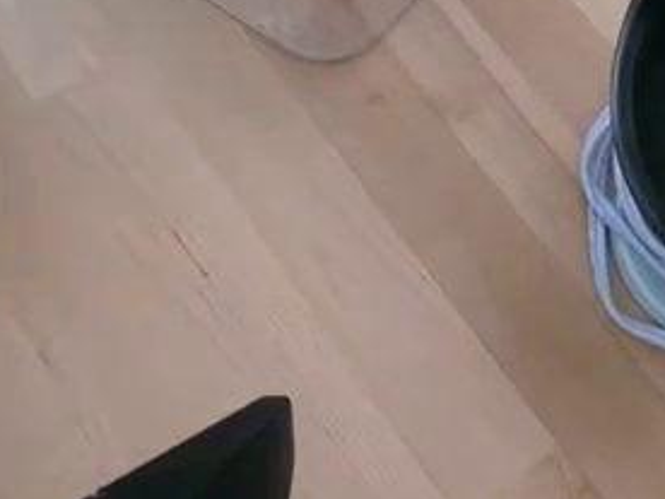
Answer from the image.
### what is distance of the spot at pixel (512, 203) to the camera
Approximately 32.7 cm

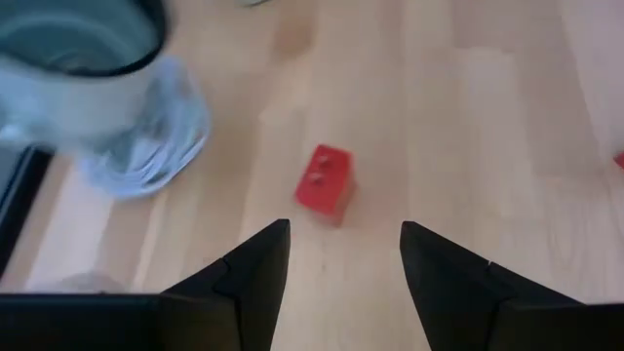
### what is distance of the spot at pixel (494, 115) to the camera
Approximately 26.7 cm

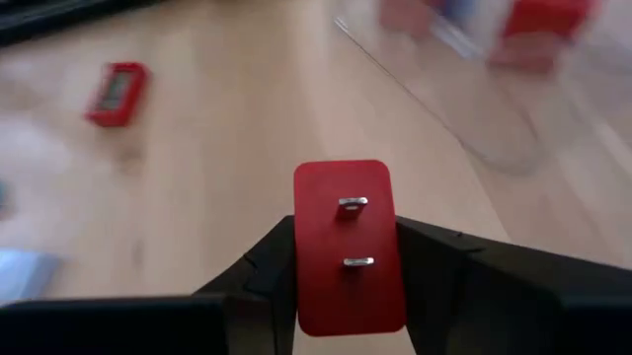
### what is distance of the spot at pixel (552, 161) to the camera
Approximately 20.7 cm

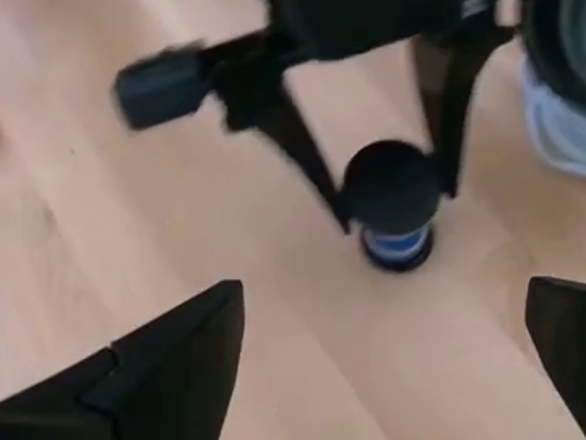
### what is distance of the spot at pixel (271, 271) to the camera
Approximately 33.9 cm

